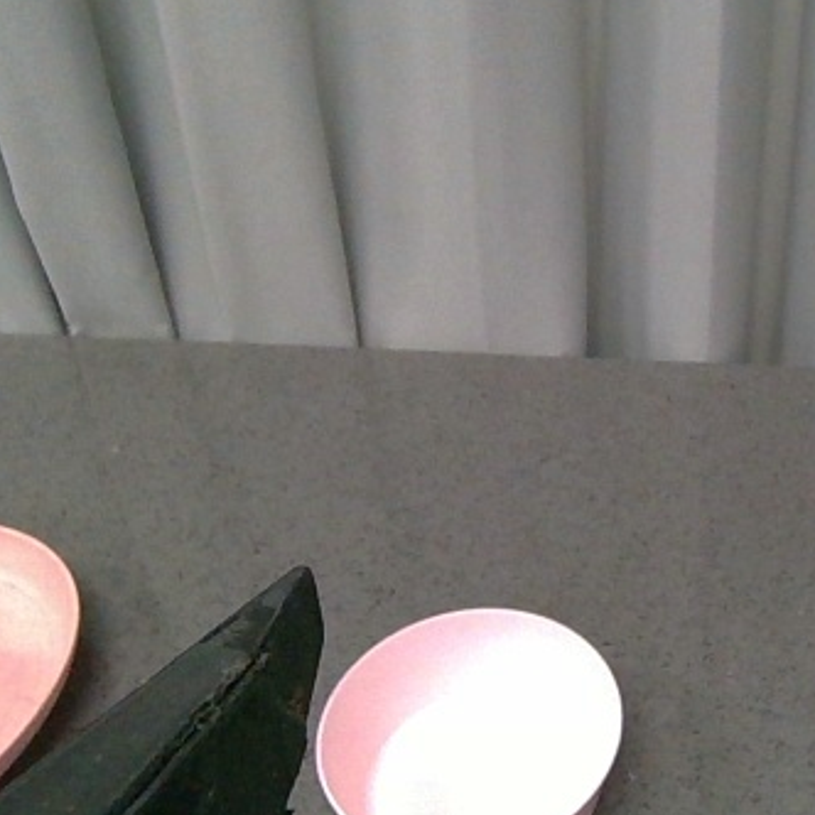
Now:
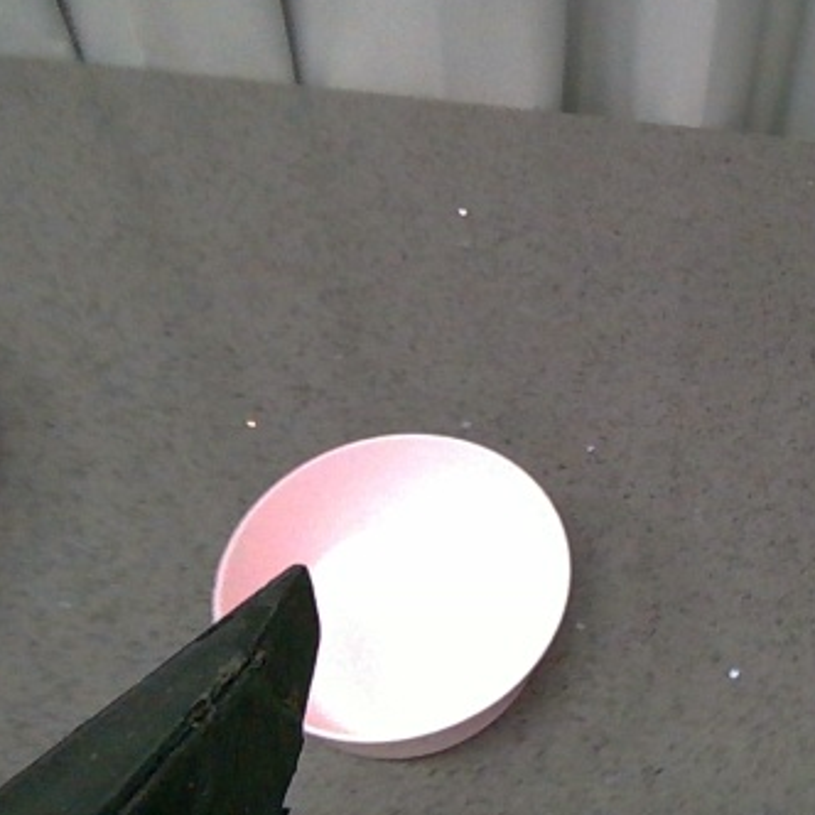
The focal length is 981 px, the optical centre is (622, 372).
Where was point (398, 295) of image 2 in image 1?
[455, 511]
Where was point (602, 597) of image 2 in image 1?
[650, 751]
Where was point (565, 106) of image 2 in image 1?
[589, 353]
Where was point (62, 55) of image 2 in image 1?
[163, 335]
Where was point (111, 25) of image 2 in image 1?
[206, 308]
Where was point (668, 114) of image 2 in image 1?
[678, 353]
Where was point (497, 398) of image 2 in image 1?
[546, 590]
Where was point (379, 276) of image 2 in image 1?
[437, 496]
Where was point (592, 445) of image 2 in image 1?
[632, 624]
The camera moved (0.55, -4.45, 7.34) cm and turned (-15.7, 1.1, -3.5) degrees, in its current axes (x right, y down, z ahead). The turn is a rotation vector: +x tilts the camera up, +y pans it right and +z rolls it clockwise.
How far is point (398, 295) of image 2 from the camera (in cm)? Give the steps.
Match in image 1: (455, 511)
Lens distortion: small
Without the rotation = (455, 511) rotated by (15.7, -1.1, 3.5) degrees = (435, 230)
Shift in y = 230 - 295 = -65 px
Pixels from centre = 230 - 372 = -142 px
Depth = (focal length * move down - pixels from centre * move ahead) / shift = (981 * (-4.45) - (-142) * 7.34) / (-65) = (-4365.45 - (-1042.28)) / (-65) = -3323.17 / (-65) = 51.1 cm
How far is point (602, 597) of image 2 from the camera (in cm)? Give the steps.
Match in image 1: (650, 751)
Lens distortion: small
Without the rotation = (650, 751) rotated by (15.7, -1.1, 3.5) degrees = (616, 466)
Shift in y = 466 - 597 = -131 px
Pixels from centre = 466 - 372 = 94 px
Depth = (focal length * move down - pixels from centre * move ahead) / shift = (981 * (-4.45) - 94 * 7.34) / (-131) = (-4365.45 - 689.96) / (-131) = -5055.41 / (-131) = 38.6 cm
